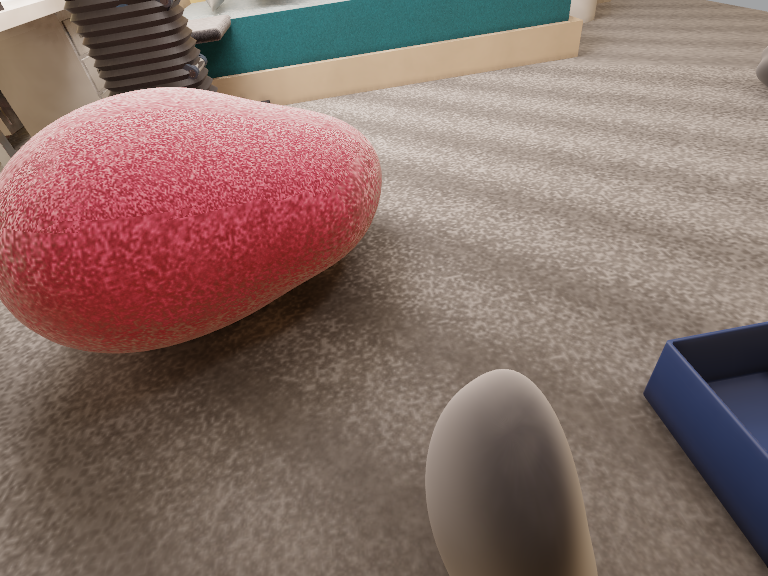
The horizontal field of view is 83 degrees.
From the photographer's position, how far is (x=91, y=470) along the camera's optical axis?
3.291 feet

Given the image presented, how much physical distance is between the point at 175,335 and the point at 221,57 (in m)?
2.366

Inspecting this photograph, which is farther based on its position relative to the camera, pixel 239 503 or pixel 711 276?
pixel 711 276

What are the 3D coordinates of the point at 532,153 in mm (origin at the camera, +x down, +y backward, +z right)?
(-606, -1957, 669)

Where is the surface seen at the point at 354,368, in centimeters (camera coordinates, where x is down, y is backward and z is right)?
(21.1, -114.1, -7.7)

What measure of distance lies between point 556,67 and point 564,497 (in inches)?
121.26

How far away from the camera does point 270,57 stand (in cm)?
275.0

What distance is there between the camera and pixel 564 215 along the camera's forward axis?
5.119ft

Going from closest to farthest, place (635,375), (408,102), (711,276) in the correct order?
(635,375) → (711,276) → (408,102)

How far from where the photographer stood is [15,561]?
869mm

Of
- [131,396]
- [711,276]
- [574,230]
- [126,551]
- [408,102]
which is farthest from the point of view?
[408,102]

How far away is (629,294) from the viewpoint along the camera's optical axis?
4.033 ft

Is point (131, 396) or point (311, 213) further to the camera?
point (131, 396)

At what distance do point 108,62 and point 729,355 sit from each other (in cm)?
245.4

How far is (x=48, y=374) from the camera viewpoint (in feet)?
4.113

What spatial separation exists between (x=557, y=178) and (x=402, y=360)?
110.4cm

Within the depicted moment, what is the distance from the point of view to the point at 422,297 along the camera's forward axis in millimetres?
1319

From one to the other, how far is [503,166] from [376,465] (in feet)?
4.689

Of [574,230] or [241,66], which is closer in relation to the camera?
[574,230]

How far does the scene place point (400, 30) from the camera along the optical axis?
2755 mm

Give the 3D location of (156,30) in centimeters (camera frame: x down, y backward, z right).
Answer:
(-109.9, -185.5, -97.1)

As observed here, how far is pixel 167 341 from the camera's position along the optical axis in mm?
1017

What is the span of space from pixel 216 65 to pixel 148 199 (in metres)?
2.292
